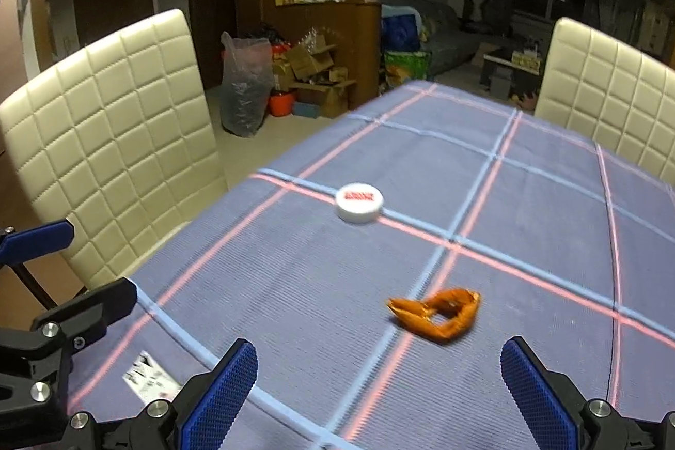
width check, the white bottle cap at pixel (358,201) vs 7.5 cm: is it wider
No
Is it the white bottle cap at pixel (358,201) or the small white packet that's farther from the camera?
The white bottle cap
